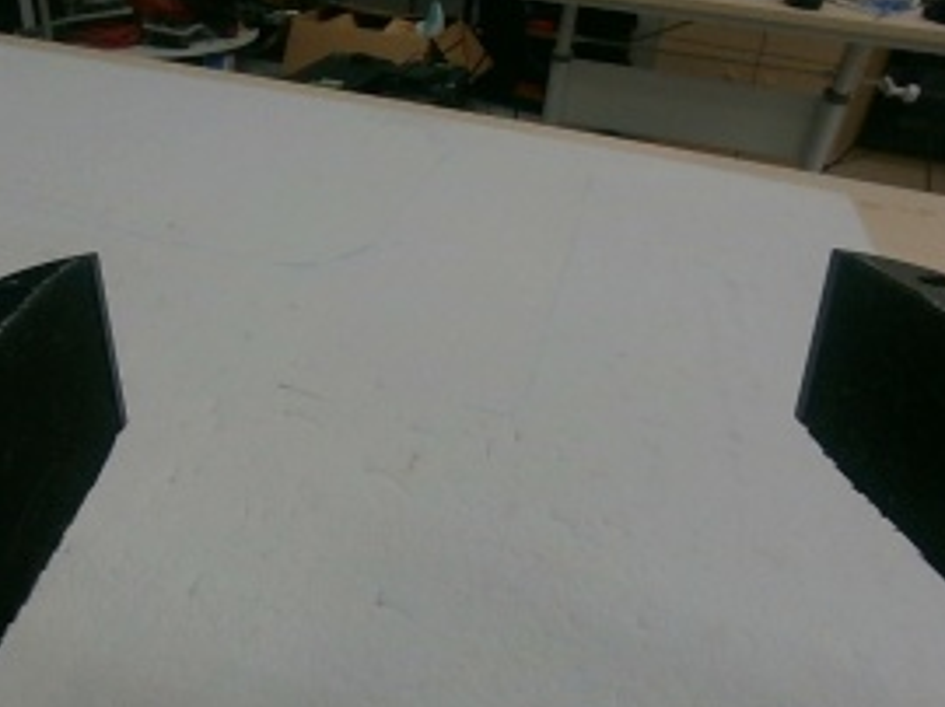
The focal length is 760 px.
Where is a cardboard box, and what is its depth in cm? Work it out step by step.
Location: (334, 29)
Edges: (288, 42), (477, 42)
Size in pixels = 477 − 288 = 189 px
Physical size ≈ 65.2 cm
Depth = focal length × physical size / size in pixels = 760 × 65.2 / 189 = 262.2 cm
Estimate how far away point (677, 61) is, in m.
2.221
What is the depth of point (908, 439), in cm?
8.2
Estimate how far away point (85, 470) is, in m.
0.088
